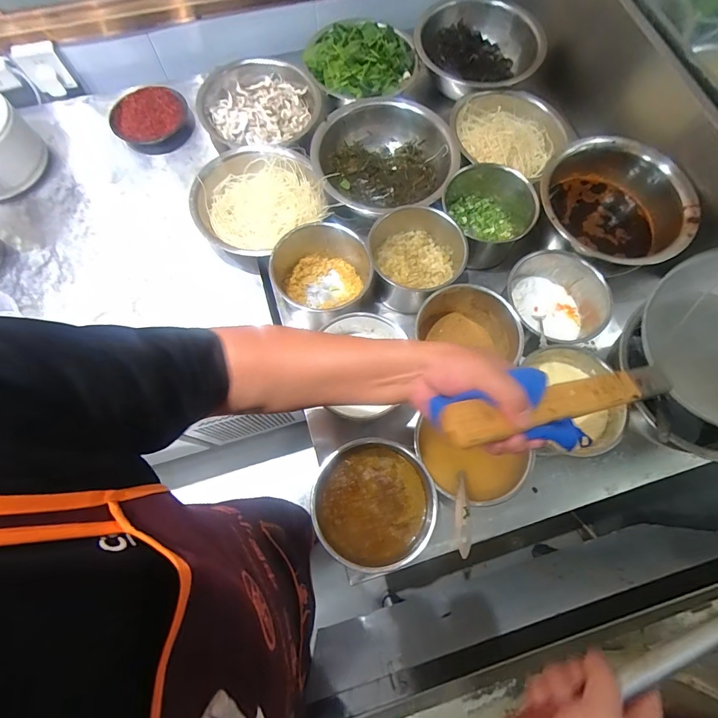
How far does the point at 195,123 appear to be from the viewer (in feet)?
2.91

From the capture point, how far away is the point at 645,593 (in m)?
0.65

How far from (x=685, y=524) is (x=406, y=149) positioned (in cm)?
109.1

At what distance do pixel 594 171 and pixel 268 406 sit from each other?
80.9cm

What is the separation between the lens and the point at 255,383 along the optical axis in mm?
374

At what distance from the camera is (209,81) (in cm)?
85.1

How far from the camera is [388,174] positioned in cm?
82.0

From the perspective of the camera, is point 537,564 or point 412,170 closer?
point 412,170

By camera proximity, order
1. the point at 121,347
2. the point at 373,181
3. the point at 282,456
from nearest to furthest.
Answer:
the point at 121,347 → the point at 373,181 → the point at 282,456

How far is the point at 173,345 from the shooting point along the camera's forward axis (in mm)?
346

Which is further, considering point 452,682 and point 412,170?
point 412,170

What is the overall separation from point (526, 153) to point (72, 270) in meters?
0.97

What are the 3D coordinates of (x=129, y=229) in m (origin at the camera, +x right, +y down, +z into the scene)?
(-0.471, -0.265, 0.790)

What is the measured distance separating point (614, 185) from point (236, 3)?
0.92 m

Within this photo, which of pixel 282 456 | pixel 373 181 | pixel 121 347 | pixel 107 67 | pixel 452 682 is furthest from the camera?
pixel 282 456

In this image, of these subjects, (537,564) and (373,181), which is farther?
(537,564)

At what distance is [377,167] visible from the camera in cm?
82.3

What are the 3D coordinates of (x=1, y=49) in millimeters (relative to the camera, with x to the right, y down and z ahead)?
(-774, -671, 834)

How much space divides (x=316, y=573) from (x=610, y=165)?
139.0 cm

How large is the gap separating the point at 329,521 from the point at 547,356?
1.447 feet

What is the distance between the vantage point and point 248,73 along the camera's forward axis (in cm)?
86.4

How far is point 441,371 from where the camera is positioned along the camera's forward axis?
13.34 inches

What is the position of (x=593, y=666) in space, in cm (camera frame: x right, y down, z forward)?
(18.8, 24.5, 30.8)
